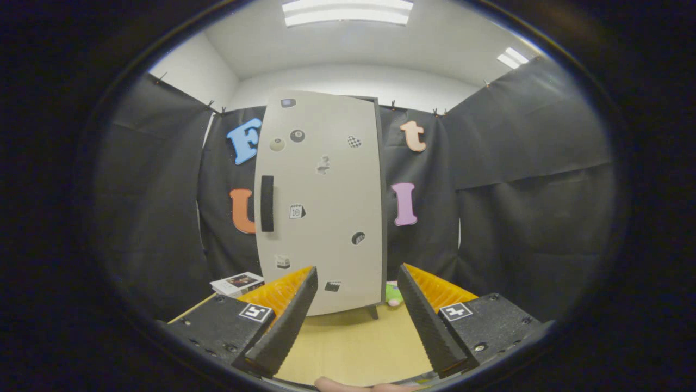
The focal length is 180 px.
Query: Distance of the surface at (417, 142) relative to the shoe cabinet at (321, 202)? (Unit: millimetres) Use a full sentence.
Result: The vector from the shoe cabinet at (321, 202) to the surface at (417, 142) has a length of 953 millimetres.
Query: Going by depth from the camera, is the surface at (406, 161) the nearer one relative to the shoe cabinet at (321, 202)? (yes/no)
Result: No
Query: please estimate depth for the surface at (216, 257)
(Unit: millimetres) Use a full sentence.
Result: Looking through the camera, the surface at (216, 257) is about 932 millimetres away.
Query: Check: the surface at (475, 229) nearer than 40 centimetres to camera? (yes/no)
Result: No
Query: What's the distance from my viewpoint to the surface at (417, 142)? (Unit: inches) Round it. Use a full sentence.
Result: The distance from the camera to the surface at (417, 142) is 42 inches.
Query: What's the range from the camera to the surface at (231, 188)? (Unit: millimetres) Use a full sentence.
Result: In this image, the depth of the surface at (231, 188) is roughly 978 millimetres.
